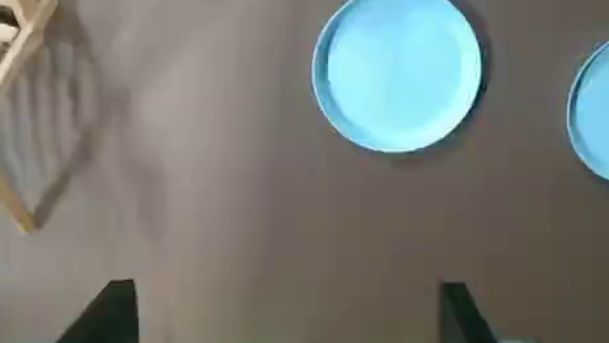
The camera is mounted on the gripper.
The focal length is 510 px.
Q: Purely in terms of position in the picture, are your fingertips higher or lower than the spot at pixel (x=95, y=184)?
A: Lower.
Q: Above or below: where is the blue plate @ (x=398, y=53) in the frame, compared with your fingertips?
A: Above.
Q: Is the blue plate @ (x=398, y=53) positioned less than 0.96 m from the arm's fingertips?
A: Yep.
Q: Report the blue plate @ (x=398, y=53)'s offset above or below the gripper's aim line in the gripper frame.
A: Up by 0.067 m.
